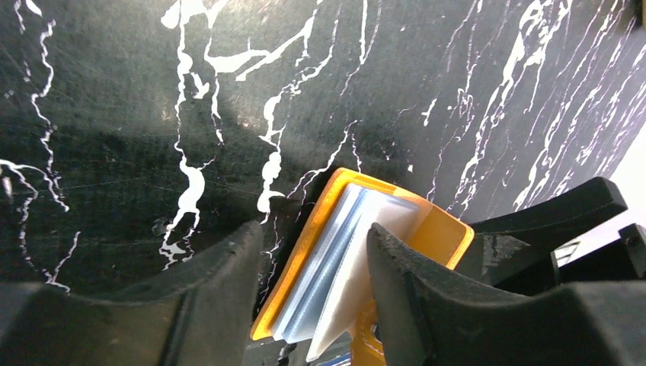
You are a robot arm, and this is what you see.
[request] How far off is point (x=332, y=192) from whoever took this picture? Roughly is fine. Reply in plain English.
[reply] 16 centimetres from the camera.
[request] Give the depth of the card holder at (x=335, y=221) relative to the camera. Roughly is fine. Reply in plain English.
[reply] That's 16 centimetres.
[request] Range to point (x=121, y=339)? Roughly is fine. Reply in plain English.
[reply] About 5 centimetres from the camera.
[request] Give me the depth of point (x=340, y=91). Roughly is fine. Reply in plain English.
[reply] 14 centimetres from the camera.
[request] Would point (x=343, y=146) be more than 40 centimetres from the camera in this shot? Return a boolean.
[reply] False
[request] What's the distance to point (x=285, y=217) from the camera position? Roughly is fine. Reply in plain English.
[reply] About 16 centimetres.
